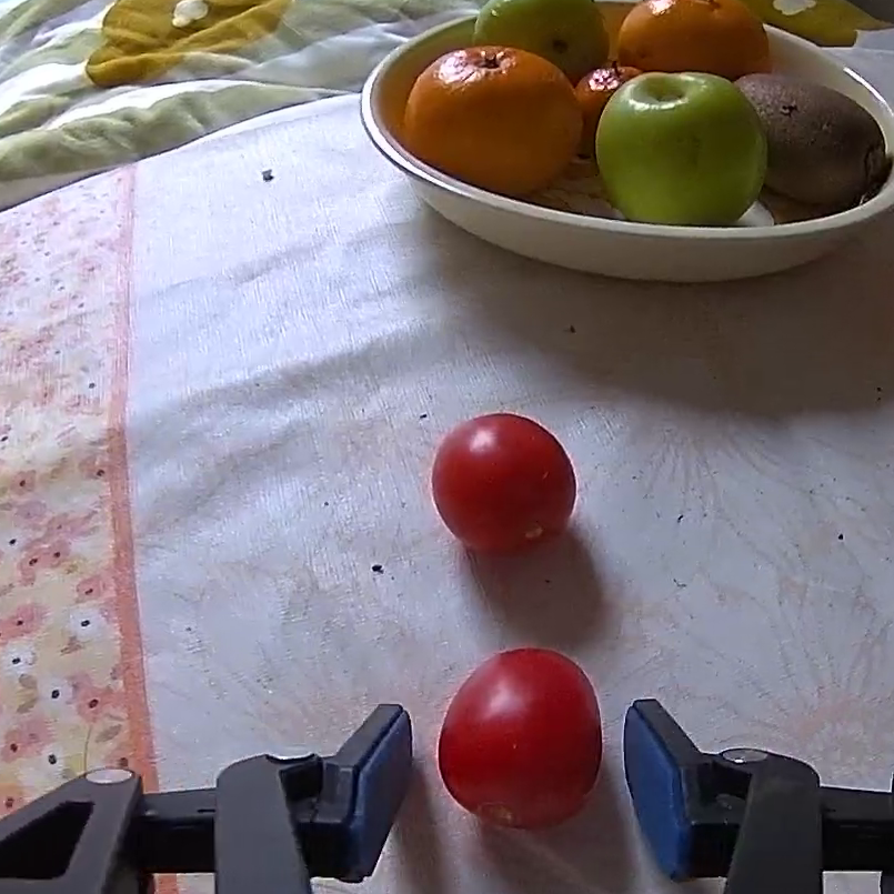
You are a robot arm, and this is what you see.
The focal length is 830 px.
Which is nearer to bumping into the bottom border of the picture: the red tomato at (x=522, y=725) or the orange at (x=683, y=28)?
A: the orange B: the red tomato
Answer: B: the red tomato
Supposing the image were spun a quarter turn twice, would the orange at (x=683, y=28) lie to the right or left of the red tomato at (x=522, y=725)?
A: right B: left
Answer: B: left
Suppose the arm on whichever side of the frame is closer handles the orange at (x=683, y=28). Is that the right-side arm?
A: no B: yes
Answer: B: yes
Suppose the orange at (x=683, y=28) and the red tomato at (x=522, y=725) were shifted, keeping their distances from the camera, so it looked straight through both. Which would be in front, the orange at (x=683, y=28) or the red tomato at (x=522, y=725)?
A: the red tomato B: the orange
Answer: A: the red tomato
Assuming the red tomato at (x=522, y=725) and the orange at (x=683, y=28) were identical in real size, which would cover more pixels, the orange at (x=683, y=28) or the red tomato at (x=522, y=725)?
A: the red tomato B: the orange
Answer: A: the red tomato
A graduated filter darkens the photo progressively toward its bottom edge. Which of the orange at (x=683, y=28) or the red tomato at (x=522, y=725) gets darkened more?
A: the orange B: the red tomato
Answer: B: the red tomato
